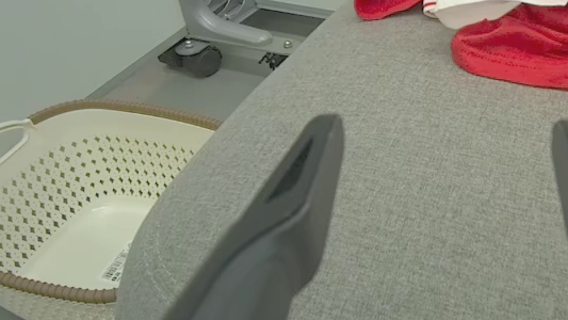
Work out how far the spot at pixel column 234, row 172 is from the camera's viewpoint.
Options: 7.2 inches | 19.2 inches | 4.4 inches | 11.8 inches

11.8 inches

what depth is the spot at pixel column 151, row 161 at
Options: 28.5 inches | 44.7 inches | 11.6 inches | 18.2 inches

28.5 inches

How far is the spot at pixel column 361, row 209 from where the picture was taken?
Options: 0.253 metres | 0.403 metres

0.253 metres

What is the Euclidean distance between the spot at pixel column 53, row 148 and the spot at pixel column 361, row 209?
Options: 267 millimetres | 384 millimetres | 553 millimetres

553 millimetres

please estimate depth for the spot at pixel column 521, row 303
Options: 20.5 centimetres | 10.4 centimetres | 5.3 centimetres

20.5 centimetres

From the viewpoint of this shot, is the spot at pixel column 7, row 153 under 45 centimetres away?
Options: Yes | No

No

